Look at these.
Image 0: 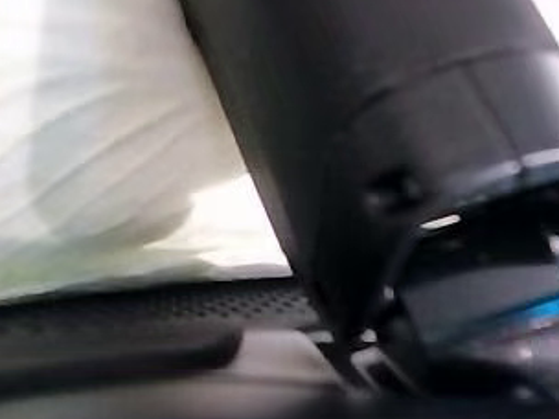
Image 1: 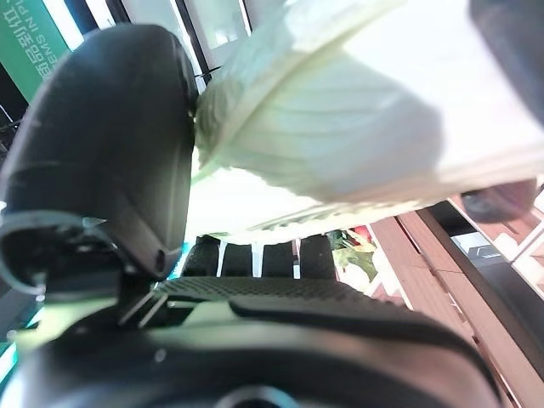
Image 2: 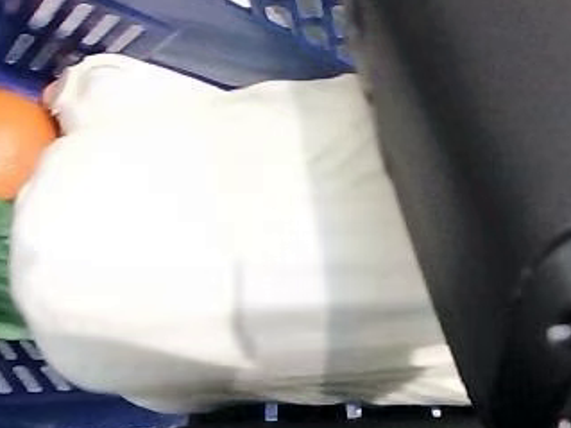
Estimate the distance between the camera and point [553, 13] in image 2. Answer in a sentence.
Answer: Point [553, 13] in image 2 lies at roughly 6.3 cm from the camera.
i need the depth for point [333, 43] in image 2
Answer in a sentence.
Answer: From the look of it, point [333, 43] in image 2 is 35.9 cm from the camera.
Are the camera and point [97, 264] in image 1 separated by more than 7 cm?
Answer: No
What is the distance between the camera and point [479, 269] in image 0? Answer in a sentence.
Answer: Point [479, 269] in image 0 is at a depth of 6.3 cm.
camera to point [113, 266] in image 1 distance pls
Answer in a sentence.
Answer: The camera is separated from point [113, 266] in image 1 by 5.1 cm.
